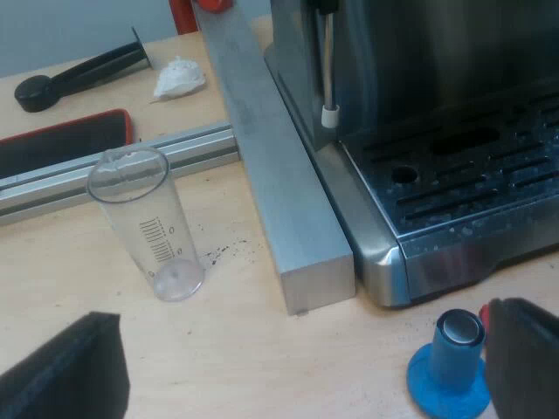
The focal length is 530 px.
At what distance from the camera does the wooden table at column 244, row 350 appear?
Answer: Judging by eye, the wooden table at column 244, row 350 is 36.9 centimeters from the camera.
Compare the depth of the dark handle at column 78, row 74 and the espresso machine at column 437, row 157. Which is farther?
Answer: Measured from the camera, the farther of the dark handle at column 78, row 74 and the espresso machine at column 437, row 157 is the dark handle.
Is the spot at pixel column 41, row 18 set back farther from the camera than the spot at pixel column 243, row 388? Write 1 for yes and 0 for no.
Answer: 1
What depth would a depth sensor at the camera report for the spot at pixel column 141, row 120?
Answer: The camera sees the spot at pixel column 141, row 120 at a depth of 57.6 centimeters.
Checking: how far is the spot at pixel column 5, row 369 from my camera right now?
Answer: The spot at pixel column 5, row 369 sits 38.5 centimeters from the camera.
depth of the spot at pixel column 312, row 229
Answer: From the viewpoint of this photo, the spot at pixel column 312, row 229 is 37.1 centimeters away.
